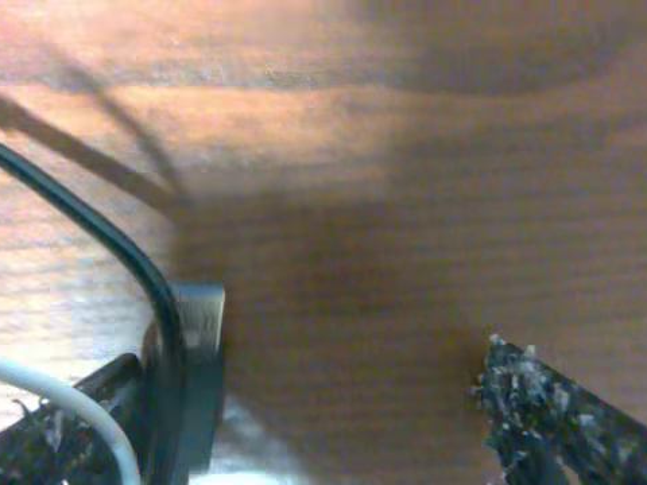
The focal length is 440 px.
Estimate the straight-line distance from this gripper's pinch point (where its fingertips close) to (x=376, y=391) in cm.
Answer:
1.6

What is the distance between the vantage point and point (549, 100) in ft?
0.33

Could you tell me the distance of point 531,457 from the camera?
0.09 metres

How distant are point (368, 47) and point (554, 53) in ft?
0.14

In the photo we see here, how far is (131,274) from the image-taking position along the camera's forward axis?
0.320 feet

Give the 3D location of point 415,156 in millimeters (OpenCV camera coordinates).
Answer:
(21, -19, 99)

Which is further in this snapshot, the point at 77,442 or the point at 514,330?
the point at 514,330

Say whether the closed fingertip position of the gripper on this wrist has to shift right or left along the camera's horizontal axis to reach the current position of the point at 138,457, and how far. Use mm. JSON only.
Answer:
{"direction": "left", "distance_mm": 36}

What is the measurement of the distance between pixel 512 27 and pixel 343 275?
0.07 m

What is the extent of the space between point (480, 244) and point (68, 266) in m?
0.09

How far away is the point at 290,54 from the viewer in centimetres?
9.9

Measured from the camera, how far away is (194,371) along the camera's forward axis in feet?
0.31

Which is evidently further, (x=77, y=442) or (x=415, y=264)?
(x=415, y=264)

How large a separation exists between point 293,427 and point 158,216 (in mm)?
57

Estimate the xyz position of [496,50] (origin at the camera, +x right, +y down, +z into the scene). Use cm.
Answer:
(3.9, -4.3, 10.0)

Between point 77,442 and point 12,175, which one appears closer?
point 77,442

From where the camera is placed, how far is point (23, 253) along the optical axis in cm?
9.7

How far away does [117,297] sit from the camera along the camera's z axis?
97 millimetres

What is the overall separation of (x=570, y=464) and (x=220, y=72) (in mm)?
105

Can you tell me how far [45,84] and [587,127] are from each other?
124 mm

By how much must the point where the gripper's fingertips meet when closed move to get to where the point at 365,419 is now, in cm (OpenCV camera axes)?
(1.4, 0.5, 0.3)

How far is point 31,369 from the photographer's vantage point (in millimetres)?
97

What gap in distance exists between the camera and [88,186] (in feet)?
0.32

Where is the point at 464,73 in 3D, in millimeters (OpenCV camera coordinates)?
(32, -38, 99)
